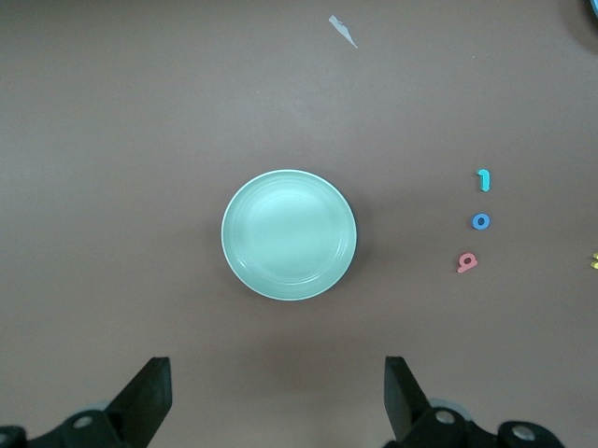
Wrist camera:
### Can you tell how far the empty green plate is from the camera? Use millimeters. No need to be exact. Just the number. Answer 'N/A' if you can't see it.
551

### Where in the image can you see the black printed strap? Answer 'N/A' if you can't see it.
N/A

